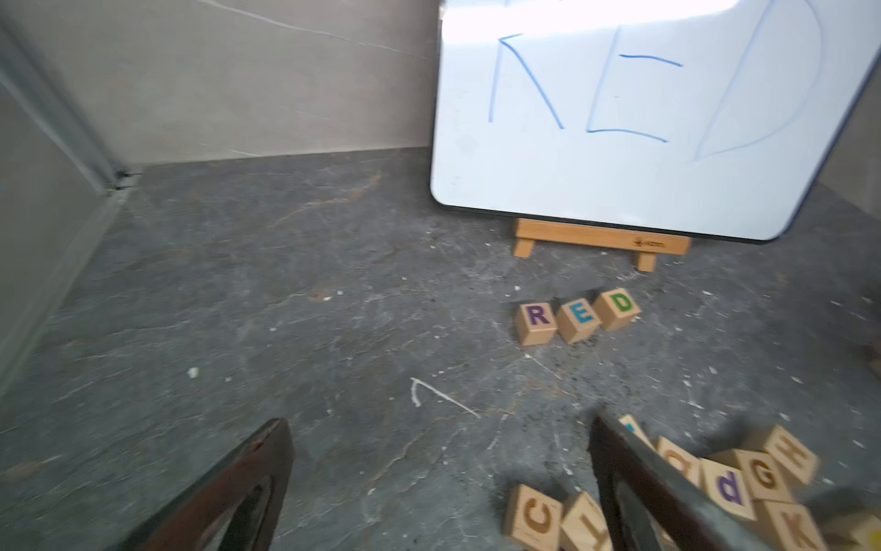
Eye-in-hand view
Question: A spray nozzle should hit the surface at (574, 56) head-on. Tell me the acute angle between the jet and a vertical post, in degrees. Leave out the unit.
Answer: 62

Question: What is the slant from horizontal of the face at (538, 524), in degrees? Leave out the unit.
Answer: 2

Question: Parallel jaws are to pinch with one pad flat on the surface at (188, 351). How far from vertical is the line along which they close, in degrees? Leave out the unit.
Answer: 0

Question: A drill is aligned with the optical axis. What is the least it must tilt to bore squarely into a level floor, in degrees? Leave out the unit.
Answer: 37

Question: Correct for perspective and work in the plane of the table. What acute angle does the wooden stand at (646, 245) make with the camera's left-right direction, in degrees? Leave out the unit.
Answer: 2

